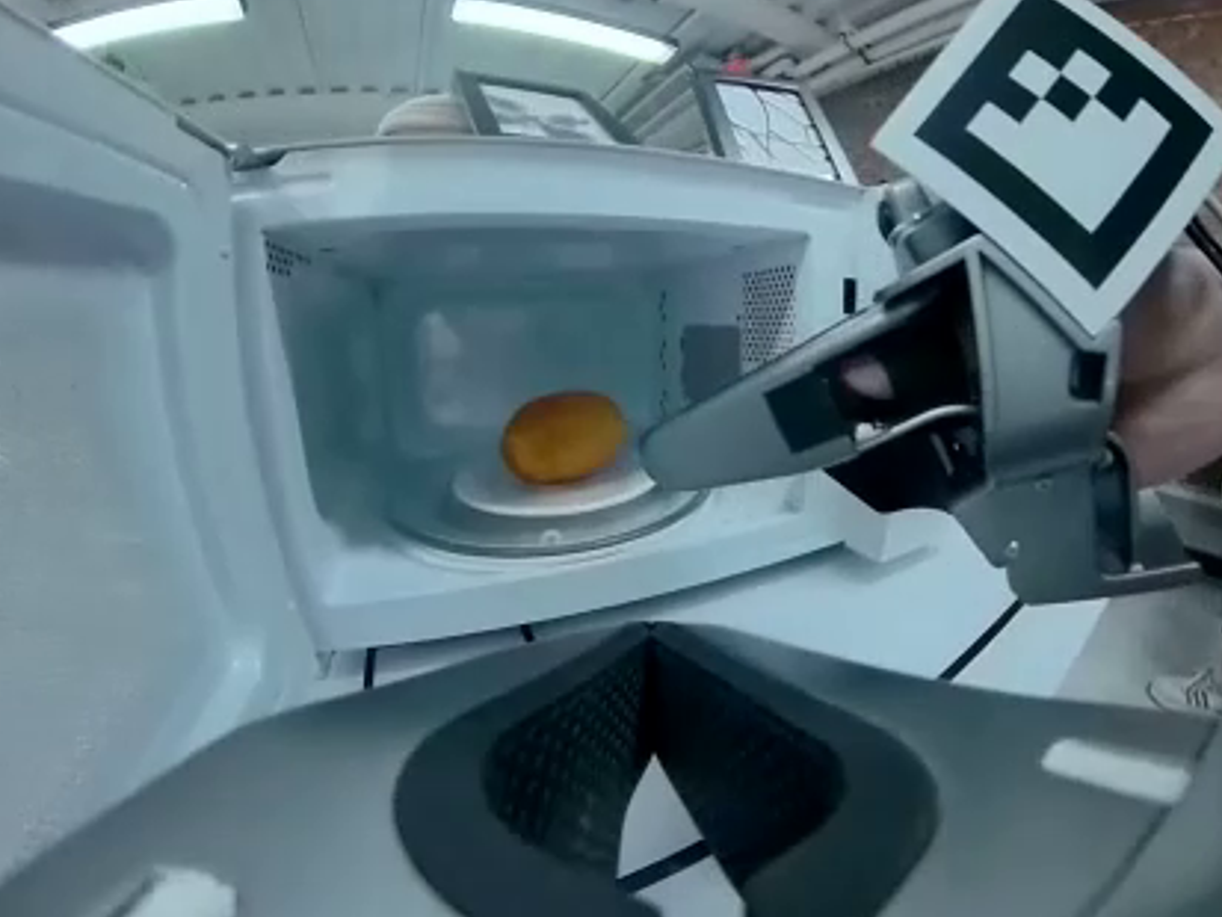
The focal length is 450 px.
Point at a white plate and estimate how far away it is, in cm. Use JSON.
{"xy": [480, 486], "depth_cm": 31.2}
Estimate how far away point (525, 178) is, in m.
0.18
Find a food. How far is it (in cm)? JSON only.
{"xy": [560, 439], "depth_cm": 30.7}
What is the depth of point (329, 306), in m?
0.26
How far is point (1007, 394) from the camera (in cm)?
7.9
